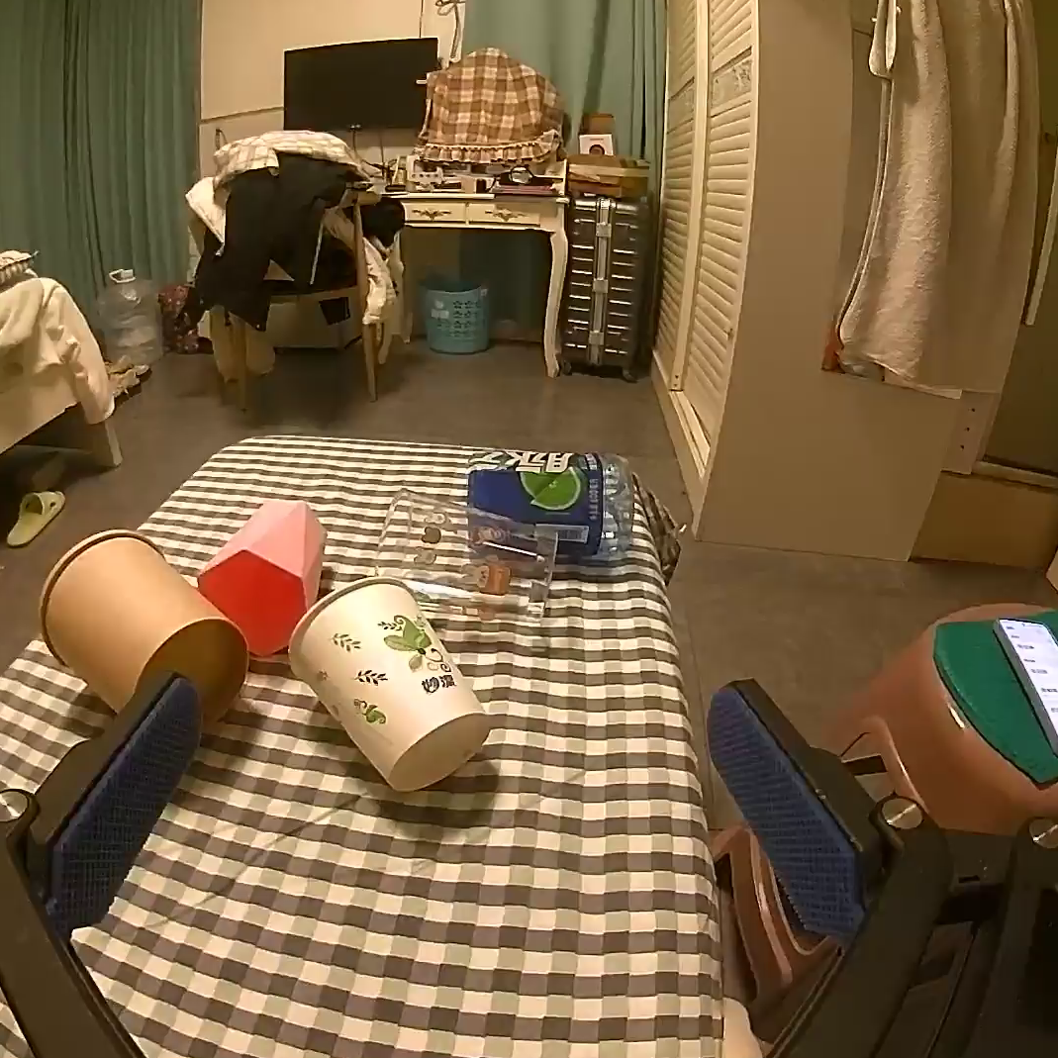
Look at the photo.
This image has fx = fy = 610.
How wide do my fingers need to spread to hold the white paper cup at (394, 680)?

~57mm

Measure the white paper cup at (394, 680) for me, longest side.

~96mm

